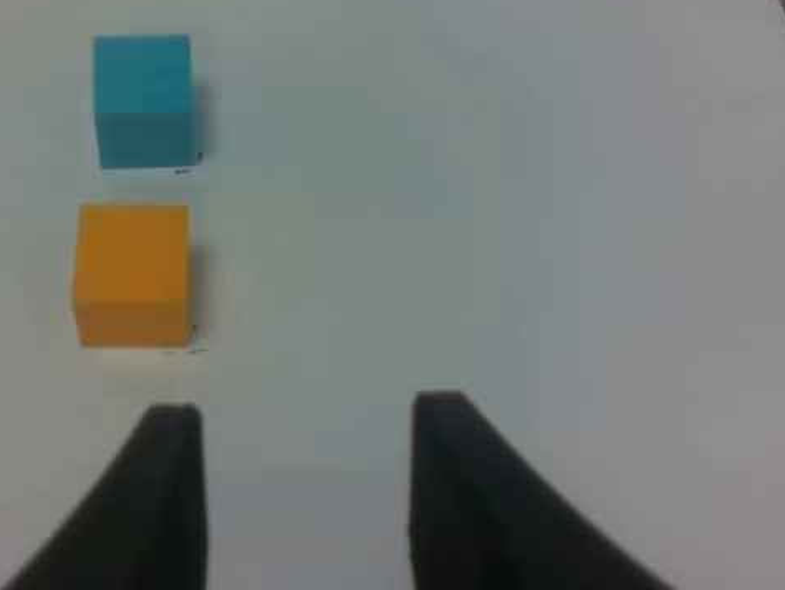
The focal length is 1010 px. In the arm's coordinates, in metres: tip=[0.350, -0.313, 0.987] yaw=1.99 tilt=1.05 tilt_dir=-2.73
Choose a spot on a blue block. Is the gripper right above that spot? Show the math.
Blue block: pixel (143, 98)
Going straight down, the gripper lands: below the picture
Offset right in the picture ≈ -0.040 m
Offset up in the picture ≈ 0.230 m
Picture right, in the arm's axes = (cos(yaw), sin(yaw)) = (cos(1.99), sin(1.99)) = (-0.407, 0.913)
Picture up, in the arm's axes = (-sin(yaw), cos(yaw)) = (-0.913, -0.407)
Move = offset right * picture right + offset up * picture up = -0.040 * (-0.407, 0.913) + 0.230 * (-0.913, -0.407) = (-0.194, -0.130) m
Target = tip + move = (0.350, -0.313) + (-0.194, -0.130) = (0.156, -0.443) m
Distance to move = sqrt((-0.194)^2 + (-0.130)^2) = 0.234 m
Lined up (within 0.02 m)? 0.234 >= 0.02, so no
